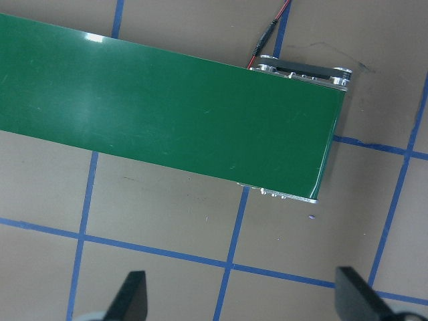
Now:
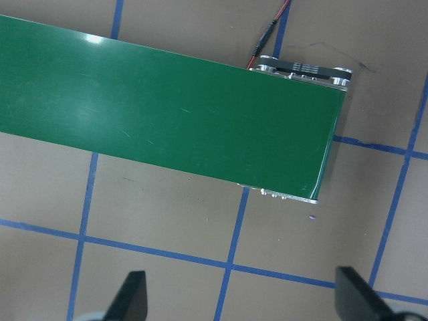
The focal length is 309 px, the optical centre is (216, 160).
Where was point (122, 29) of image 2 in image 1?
[122, 29]
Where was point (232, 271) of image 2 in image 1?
[232, 270]
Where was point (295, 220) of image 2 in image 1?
[294, 219]
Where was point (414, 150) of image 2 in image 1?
[413, 150]
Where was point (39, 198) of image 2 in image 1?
[39, 197]
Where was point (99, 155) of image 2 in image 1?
[99, 154]
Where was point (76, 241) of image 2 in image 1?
[76, 240]
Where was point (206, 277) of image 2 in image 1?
[206, 277]
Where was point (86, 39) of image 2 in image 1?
[87, 38]
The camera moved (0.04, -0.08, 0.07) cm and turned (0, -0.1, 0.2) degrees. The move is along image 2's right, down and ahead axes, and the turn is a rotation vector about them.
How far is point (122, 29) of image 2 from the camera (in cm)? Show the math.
Match in image 1: (122, 29)
Lens distortion: small
With the camera's turn undone = (122, 29) rotated by (0, 0.1, -0.2) degrees = (122, 29)
Parallax in x = 122 - 122 = 0 px, too small to triangulate
Depth by eye ≈ 45.7 cm
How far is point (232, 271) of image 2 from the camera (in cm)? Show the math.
Match in image 1: (232, 270)
Lens distortion: small
With the camera's turn undone = (232, 270) rotated by (0, 0.1, -0.2) degrees = (233, 270)
Parallax in x = 233 - 232 = 1 px, too small to triangulate
Depth by eye ≈ 50.9 cm
